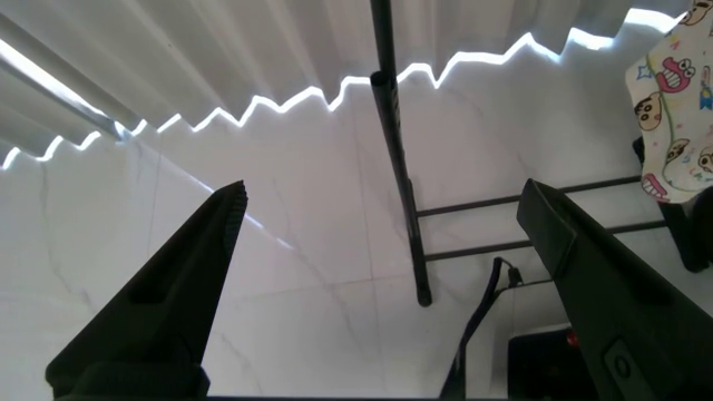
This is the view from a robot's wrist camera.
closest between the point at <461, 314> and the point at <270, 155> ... the point at <461, 314>
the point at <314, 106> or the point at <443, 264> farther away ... the point at <314, 106>
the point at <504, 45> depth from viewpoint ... 4.0 feet
